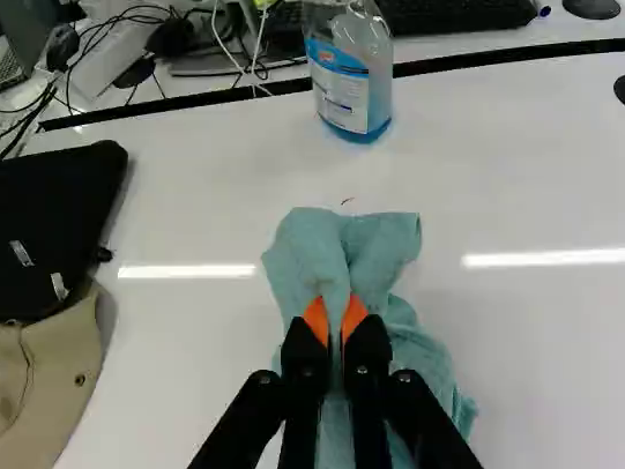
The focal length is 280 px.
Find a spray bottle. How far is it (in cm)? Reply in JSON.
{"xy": [349, 75], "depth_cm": 30.3}
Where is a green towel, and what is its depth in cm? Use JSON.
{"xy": [376, 240], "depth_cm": 16.3}
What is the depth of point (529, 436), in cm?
22.7
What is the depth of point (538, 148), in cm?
34.4
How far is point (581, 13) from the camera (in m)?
0.43
